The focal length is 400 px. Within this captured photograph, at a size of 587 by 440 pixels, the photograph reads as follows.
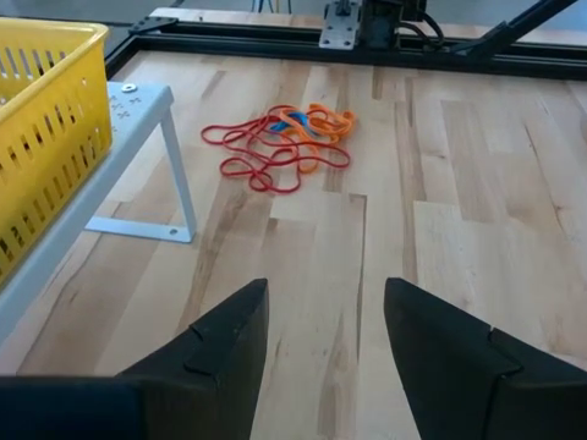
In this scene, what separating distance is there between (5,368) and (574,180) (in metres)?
0.52

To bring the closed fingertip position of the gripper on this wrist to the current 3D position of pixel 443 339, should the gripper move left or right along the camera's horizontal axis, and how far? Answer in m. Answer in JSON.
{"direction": "right", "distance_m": 0.018}

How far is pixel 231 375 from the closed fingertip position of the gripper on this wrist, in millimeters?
49

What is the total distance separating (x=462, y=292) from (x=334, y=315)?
10.4 cm

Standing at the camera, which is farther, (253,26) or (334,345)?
(253,26)

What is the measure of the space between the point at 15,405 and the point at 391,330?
83 mm

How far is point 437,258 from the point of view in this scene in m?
0.33

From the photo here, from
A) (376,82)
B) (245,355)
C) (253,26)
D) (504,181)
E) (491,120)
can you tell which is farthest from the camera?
(253,26)

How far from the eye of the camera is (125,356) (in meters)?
0.27

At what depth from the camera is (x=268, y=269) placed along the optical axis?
0.32 m

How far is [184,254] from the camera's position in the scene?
0.34m

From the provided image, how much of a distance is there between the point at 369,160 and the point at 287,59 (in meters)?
0.26

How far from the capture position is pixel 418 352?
8.4 cm

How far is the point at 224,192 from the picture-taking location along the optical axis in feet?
1.27

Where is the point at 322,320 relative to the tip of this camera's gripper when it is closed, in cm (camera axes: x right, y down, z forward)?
(1.1, 5.4, 18.2)

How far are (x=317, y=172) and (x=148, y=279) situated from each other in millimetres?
193

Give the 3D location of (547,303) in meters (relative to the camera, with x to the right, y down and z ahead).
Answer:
(0.195, 0.064, 0.301)

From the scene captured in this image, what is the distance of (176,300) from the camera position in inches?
11.98

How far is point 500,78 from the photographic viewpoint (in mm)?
545

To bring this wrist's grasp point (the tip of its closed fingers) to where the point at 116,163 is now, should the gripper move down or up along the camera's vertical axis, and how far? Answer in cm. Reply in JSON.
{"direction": "up", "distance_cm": 5.0}

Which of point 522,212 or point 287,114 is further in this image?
point 287,114

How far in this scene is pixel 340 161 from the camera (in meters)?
0.42

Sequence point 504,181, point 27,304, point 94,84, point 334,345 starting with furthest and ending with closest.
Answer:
point 504,181 → point 334,345 → point 94,84 → point 27,304

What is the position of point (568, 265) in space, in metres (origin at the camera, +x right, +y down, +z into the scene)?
(0.228, 0.038, 0.326)

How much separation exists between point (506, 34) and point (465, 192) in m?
0.28

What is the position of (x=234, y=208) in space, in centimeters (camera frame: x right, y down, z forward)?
(-5.6, -1.1, 37.2)

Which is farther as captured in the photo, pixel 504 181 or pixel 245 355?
pixel 504 181
